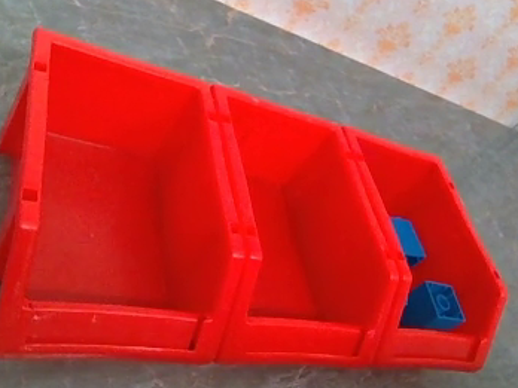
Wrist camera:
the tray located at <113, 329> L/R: Left.
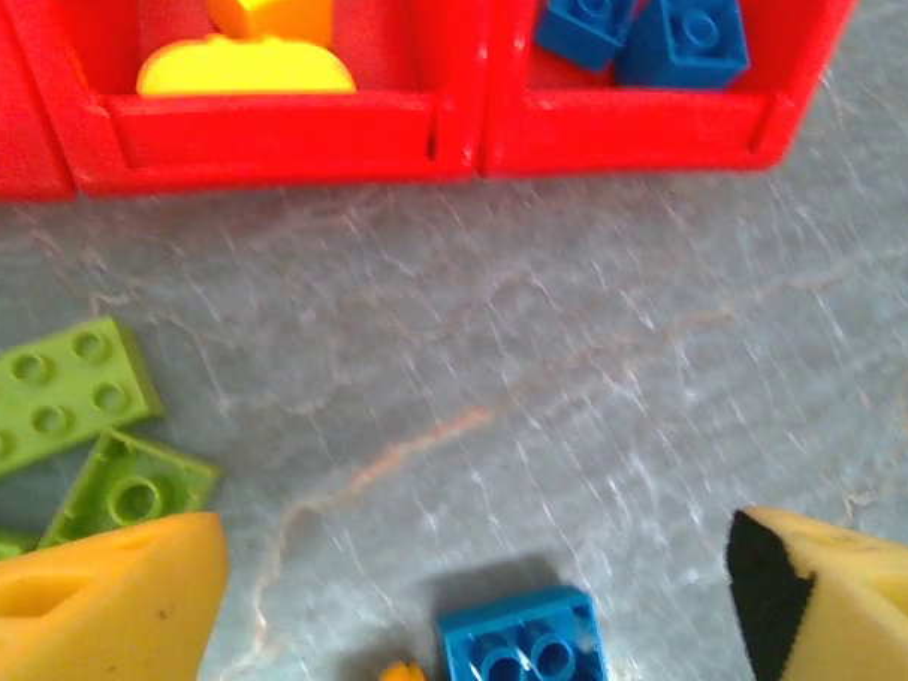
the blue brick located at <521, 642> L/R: Right.
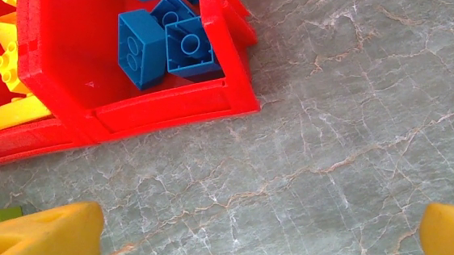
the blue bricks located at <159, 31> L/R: Left.
